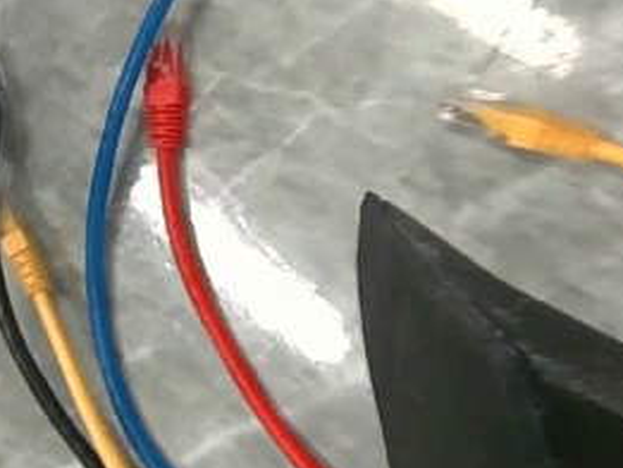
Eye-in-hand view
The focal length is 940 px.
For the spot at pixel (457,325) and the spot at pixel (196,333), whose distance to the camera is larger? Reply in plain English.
The spot at pixel (196,333) is farther.

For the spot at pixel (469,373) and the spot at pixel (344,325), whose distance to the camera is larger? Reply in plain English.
The spot at pixel (344,325) is farther.

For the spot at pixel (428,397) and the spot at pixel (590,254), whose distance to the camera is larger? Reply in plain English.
The spot at pixel (590,254) is farther.

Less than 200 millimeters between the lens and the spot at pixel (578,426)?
yes

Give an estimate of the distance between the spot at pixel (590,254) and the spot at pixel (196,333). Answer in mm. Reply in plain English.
I get 122 millimeters.

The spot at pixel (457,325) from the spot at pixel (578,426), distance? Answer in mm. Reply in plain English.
Roughly 29 millimeters.

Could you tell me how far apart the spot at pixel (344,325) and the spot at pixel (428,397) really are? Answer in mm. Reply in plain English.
Somewhere around 197 millimeters.

